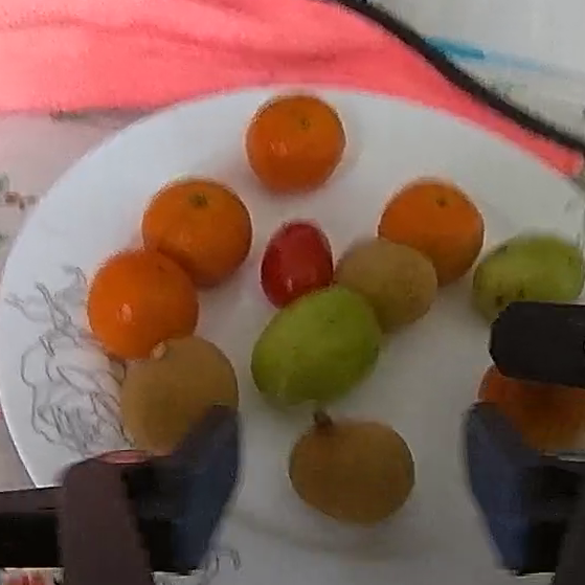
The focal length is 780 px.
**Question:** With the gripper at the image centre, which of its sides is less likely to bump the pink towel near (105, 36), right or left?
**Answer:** Right.

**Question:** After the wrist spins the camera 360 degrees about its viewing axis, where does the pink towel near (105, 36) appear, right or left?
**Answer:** Left.

